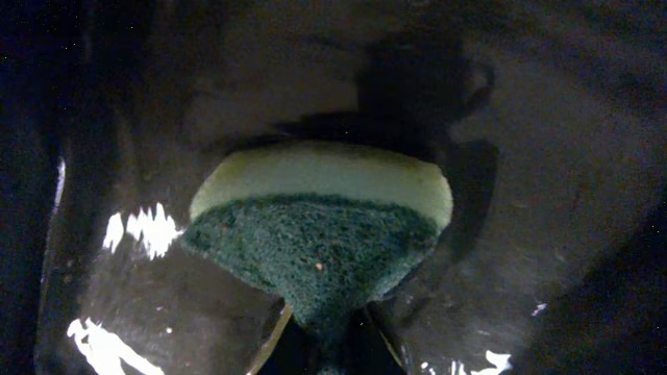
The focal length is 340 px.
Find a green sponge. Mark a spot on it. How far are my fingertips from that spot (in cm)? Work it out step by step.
Where the fingertips would meet: at (331, 308), depth ≈ 9.5 cm
Green sponge: at (320, 215), depth ≈ 7.0 cm
Ahead = object depth - fingertip depth = 7.0 - 9.5 = -2.5 cm
Right of the fingertips ≈ -0.2 cm
Down from the fingertips ≈ -2.8 cm
Total distance = √(ahead² + right² + down²) = √((-2.5)² + (-0.2)² + (-2.8)²) = 3.8 cm
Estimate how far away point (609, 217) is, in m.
0.08
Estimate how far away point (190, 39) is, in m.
0.08
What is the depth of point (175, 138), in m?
0.09
